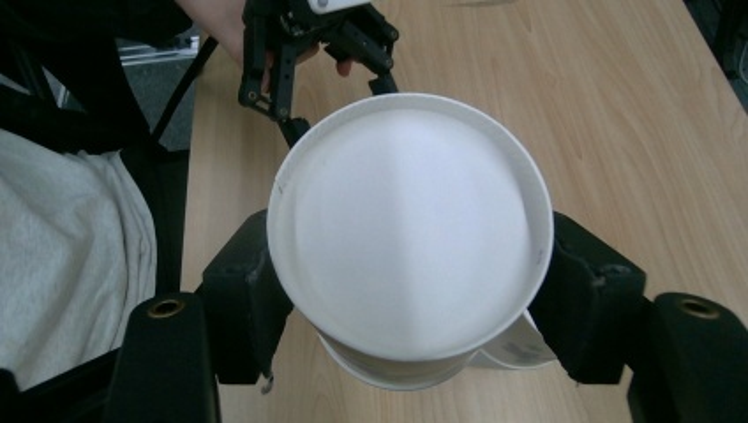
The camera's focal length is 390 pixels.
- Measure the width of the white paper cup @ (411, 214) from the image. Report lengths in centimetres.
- 5.5cm
